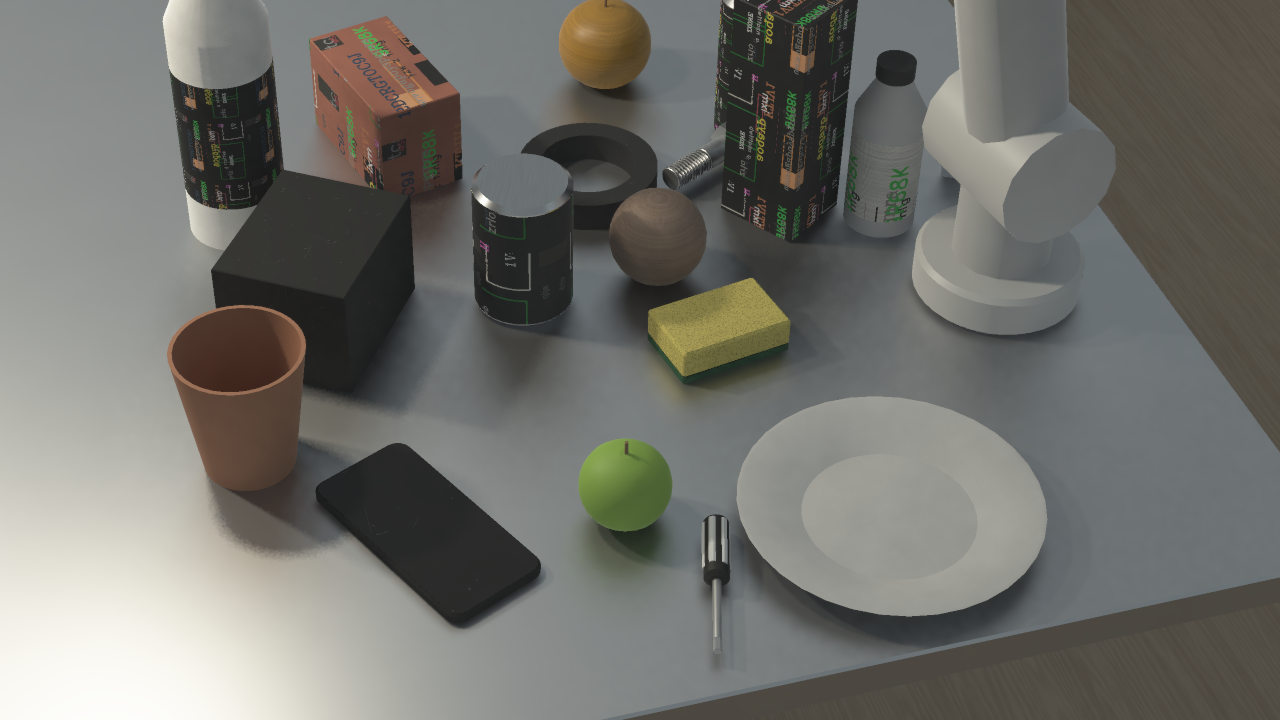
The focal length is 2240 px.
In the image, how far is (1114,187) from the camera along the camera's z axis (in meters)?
2.953

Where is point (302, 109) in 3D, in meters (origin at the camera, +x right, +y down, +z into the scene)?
(-0.281, -0.209, 1.864)

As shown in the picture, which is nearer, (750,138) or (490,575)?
(490,575)

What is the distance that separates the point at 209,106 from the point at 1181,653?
123.5 cm

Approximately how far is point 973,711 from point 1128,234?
84.6 cm

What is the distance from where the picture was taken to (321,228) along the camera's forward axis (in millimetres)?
1600

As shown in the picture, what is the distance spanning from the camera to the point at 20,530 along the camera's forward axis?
1492 millimetres

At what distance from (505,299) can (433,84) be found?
0.211 m

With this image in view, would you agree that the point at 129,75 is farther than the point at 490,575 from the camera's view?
Yes

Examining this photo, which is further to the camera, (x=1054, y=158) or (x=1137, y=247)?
(x=1137, y=247)

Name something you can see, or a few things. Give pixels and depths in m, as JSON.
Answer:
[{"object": "sponge", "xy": [718, 330], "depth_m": 1.620}, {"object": "cup", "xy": [249, 421], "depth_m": 1.471}]

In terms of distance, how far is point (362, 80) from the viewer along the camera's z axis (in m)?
1.750

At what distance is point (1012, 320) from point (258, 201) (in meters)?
0.574

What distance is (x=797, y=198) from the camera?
172.2 centimetres

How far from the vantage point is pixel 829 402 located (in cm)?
158.1

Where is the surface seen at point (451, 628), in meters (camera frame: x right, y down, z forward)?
(-0.121, 0.172, 1.436)

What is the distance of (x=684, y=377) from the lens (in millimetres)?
1615

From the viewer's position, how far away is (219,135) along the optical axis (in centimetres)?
164.8
